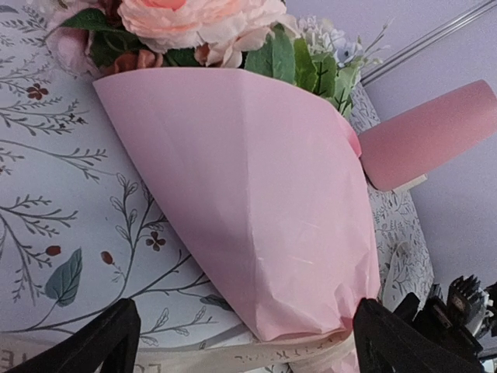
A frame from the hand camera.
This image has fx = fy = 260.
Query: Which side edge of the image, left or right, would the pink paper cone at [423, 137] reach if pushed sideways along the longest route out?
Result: Left.
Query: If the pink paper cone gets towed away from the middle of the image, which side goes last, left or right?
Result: Left.
